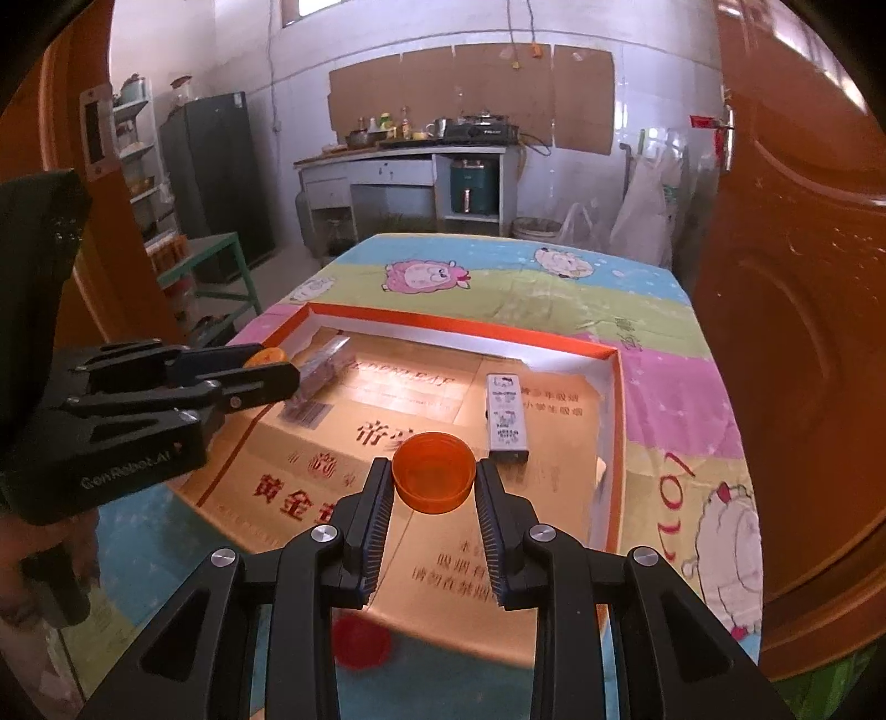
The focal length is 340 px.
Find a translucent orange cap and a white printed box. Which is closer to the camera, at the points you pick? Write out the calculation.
Translucent orange cap: at (433, 478), depth ≈ 12.0 cm
White printed box: at (504, 415), depth ≈ 22.2 cm
Comparison: 12.0 < 22.2
Answer: translucent orange cap
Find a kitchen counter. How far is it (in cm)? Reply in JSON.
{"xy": [398, 161], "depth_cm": 140.4}
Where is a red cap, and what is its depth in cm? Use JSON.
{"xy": [361, 642], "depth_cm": 12.9}
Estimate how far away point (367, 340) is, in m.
0.322
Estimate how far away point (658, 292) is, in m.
0.386
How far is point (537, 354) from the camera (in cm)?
27.2
